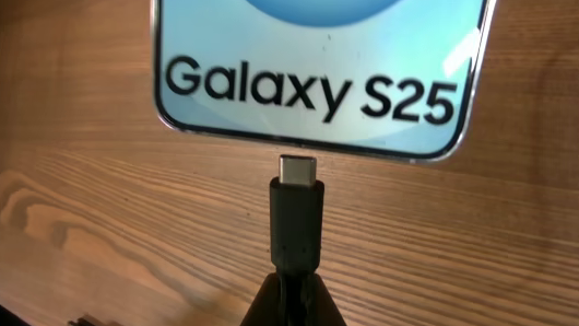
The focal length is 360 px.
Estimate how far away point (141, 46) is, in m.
0.477
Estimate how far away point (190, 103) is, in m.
0.081
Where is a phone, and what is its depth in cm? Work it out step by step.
Pixel: (318, 56)
Opposite edges: (154, 62), (481, 62)
Size in pixels = 481 − 154 = 327 px
Actual size ≈ 7.0 cm
Depth = focal length × actual size ÷ size in pixels = 360 × 7.0 ÷ 327 = 7.7 cm
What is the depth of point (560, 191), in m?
0.243
